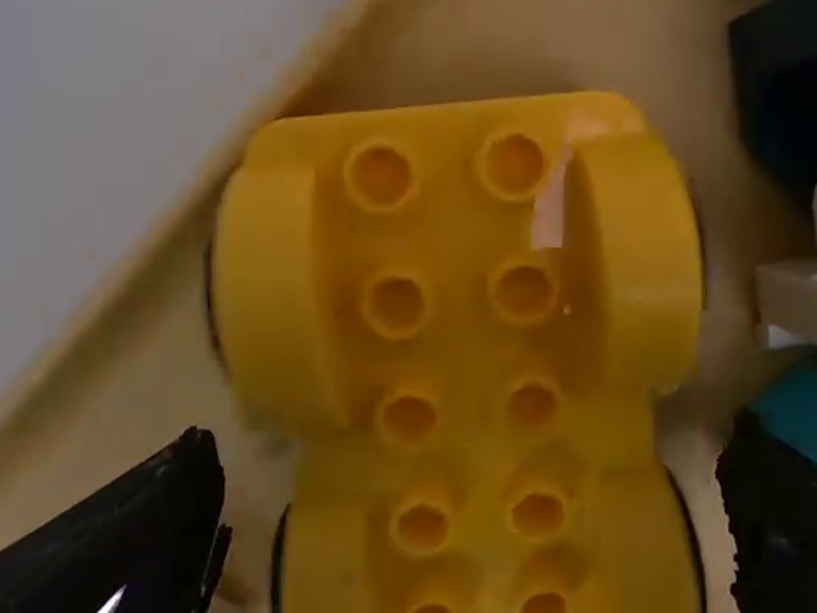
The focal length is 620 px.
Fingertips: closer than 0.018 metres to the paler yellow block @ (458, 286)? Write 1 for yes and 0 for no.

0

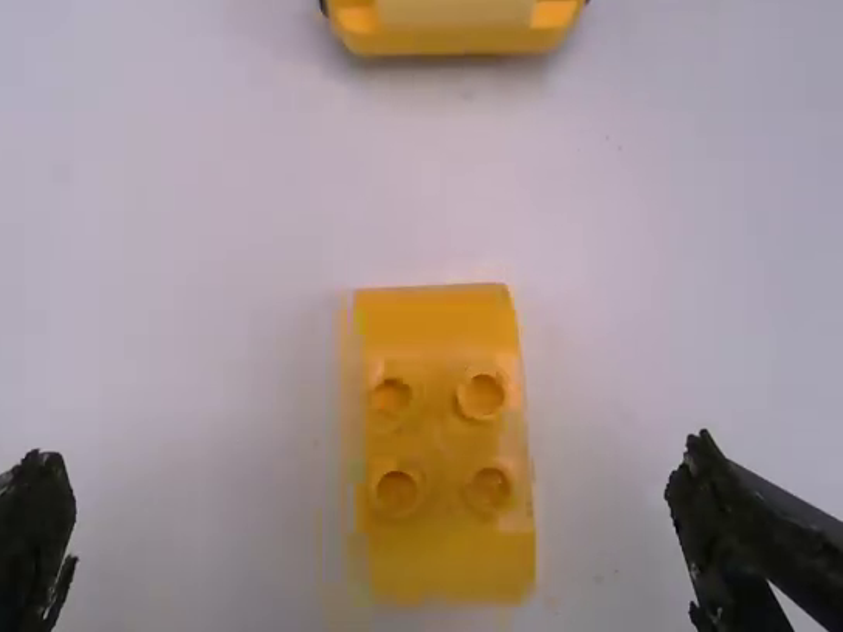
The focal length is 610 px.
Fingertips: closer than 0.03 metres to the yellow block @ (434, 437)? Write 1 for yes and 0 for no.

1

